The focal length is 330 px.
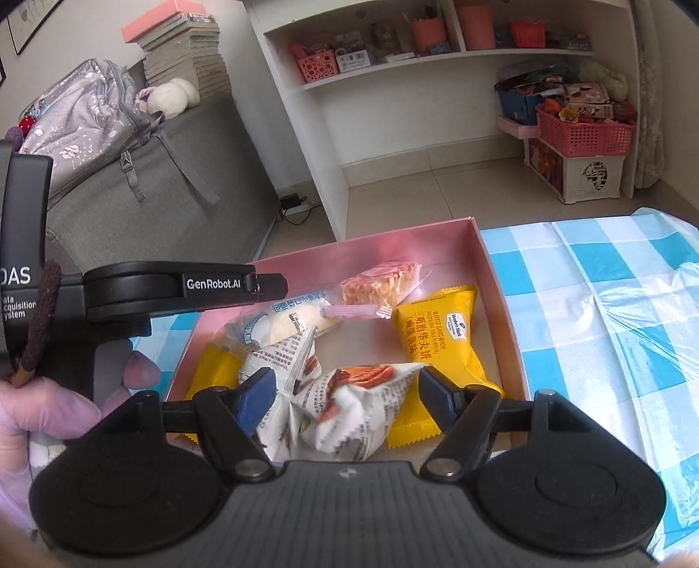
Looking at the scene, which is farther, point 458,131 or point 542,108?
point 458,131

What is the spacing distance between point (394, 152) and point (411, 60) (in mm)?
416

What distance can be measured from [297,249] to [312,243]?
0.165ft

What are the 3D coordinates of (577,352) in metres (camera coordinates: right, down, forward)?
(0.166, 0.040, 0.189)

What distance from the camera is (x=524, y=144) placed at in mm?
1028

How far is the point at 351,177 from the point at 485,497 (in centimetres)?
124.1

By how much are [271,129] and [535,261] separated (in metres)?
1.032

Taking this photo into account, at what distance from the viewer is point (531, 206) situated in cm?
83.5

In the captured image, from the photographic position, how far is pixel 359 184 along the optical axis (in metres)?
1.200

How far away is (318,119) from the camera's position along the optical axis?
919 mm

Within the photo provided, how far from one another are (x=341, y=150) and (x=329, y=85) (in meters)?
0.256

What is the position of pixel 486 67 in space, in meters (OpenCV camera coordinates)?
(0.491, -0.807, 0.850)

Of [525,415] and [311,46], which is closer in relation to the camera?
[525,415]

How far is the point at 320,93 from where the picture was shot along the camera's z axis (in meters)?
0.966

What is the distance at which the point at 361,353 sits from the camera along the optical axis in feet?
0.830

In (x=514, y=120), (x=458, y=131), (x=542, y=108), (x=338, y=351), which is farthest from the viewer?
(x=458, y=131)

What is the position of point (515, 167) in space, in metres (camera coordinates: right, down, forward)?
(0.623, -0.480, 1.016)

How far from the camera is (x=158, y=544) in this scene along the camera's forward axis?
3.2 cm

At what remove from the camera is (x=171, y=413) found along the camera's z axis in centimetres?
8.0

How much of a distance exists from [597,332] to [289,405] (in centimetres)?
22.7

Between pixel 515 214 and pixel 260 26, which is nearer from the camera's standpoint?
pixel 260 26

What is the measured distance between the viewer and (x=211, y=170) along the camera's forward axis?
2.446ft

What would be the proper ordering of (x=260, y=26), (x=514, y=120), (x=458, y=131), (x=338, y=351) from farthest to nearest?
(x=458, y=131) > (x=514, y=120) > (x=260, y=26) > (x=338, y=351)
